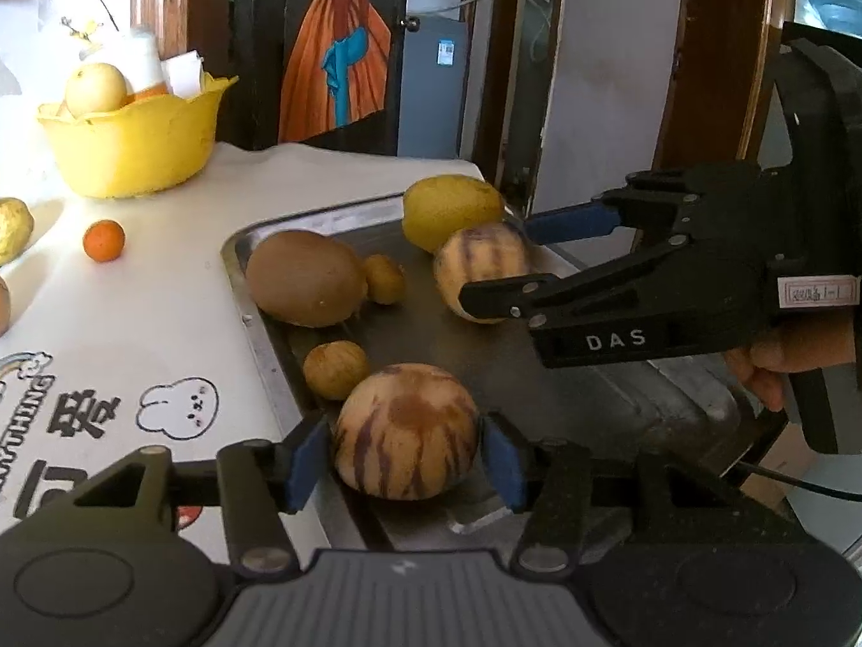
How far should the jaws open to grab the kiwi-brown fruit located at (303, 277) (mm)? Looks like 63mm.
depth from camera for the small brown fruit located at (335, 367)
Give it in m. Its depth is about 0.198m.
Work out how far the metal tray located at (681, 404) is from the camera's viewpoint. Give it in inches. I'd say 8.1in.
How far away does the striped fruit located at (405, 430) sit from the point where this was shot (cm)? 14.2cm, roughly.
